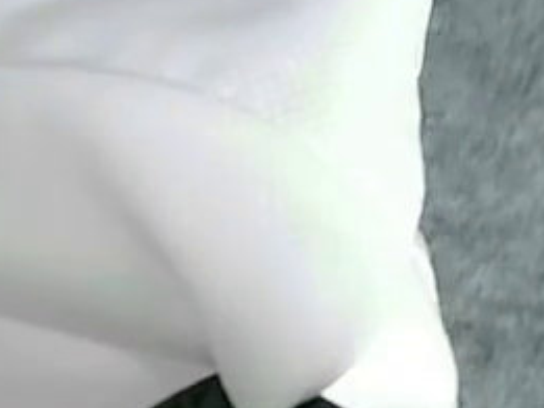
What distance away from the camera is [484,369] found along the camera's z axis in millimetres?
215

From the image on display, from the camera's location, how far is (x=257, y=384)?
0.135 metres

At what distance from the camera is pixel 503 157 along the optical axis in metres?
0.220

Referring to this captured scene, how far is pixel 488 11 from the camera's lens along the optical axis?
224 mm

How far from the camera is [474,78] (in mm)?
222

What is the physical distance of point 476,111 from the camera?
0.221 m

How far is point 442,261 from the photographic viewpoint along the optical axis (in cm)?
21.8
